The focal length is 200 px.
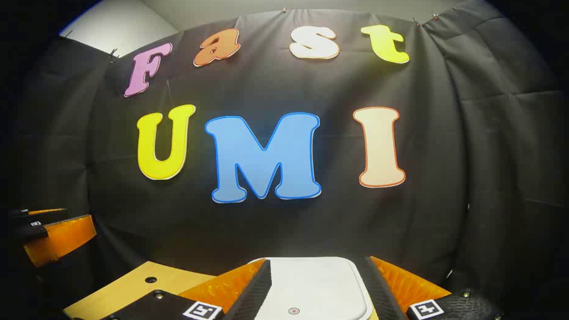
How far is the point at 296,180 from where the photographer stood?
0.594m

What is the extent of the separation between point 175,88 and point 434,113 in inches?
40.63

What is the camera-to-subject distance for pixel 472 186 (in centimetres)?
49.4

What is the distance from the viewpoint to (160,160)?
63.4 centimetres

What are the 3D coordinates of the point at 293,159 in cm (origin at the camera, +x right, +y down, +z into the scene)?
(2.6, -0.3, 59.6)

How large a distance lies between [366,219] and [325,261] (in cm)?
33.9

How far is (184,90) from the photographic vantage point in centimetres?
64.8

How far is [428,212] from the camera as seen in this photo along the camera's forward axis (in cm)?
56.4

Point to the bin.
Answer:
[311,316]

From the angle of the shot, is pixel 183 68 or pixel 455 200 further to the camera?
pixel 183 68

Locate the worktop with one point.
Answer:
(132,291)

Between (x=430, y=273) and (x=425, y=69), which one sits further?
(x=425, y=69)

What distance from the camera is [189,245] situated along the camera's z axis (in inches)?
24.28

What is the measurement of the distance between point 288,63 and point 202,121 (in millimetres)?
374

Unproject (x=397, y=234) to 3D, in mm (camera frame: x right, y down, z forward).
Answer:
(403, 302, 580)

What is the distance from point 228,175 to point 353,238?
1.560 feet

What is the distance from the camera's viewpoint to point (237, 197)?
1.967 feet

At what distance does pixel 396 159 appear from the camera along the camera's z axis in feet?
1.968
